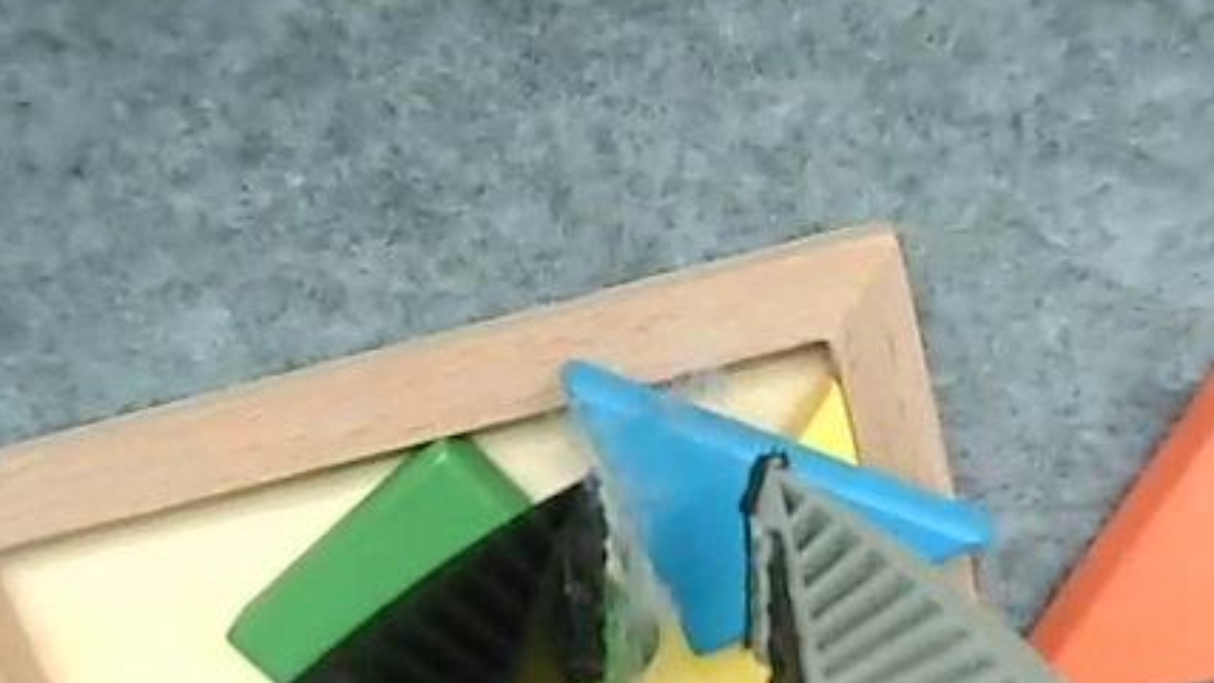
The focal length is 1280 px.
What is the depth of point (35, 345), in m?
0.15
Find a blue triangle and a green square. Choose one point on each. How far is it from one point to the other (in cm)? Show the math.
Blue triangle: pixel (675, 456), depth ≈ 13.3 cm
Green square: pixel (447, 499), depth ≈ 14.3 cm
Offset across the image ≈ 2.6 cm
Depth offset = 14.3 - 13.3 = 1.0 cm
Distance = √(offset across the image² + depth offset²) = √(2.6² + 1.0²) = 2.8 cm
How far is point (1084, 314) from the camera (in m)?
0.15
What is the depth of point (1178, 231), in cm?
14.6
